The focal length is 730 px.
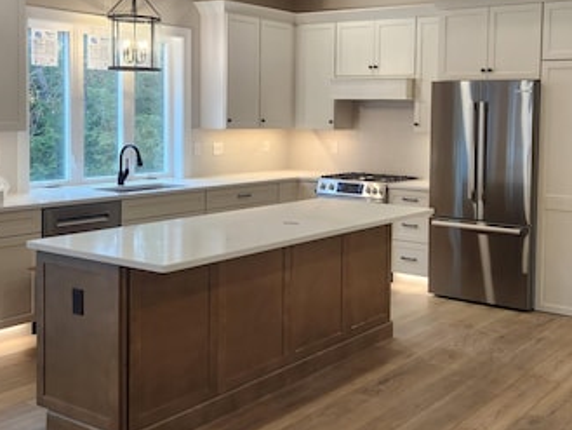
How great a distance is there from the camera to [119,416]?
3224mm

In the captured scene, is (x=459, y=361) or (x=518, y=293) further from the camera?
(x=518, y=293)

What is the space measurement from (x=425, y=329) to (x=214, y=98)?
2.75 meters

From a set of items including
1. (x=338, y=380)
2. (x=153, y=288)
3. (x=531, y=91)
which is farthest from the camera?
(x=531, y=91)

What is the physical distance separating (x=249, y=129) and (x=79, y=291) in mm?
3628

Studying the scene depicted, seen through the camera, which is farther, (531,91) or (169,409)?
(531,91)

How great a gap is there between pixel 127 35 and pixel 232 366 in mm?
3007

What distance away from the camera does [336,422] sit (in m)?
3.55

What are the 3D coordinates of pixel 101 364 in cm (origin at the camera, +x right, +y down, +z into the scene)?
(-76, 62, 326)

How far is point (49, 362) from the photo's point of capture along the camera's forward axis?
350 centimetres

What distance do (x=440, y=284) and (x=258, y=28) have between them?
2768 millimetres

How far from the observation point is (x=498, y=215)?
530 cm

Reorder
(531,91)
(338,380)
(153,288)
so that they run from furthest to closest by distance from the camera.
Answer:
1. (531,91)
2. (338,380)
3. (153,288)

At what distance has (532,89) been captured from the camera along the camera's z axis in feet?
16.5

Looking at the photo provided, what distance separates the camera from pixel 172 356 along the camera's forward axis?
3373 millimetres

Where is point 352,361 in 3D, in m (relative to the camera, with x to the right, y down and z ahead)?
(0.39, 0.85, 4.34)

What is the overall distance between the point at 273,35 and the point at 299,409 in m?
3.93

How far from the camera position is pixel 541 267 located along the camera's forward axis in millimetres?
5256

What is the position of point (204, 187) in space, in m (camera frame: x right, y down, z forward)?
(-0.62, -0.23, 5.80)

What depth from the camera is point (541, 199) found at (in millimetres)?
5175

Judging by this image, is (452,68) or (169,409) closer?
(169,409)

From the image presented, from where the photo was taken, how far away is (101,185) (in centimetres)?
575

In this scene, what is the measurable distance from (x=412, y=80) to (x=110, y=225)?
274 cm
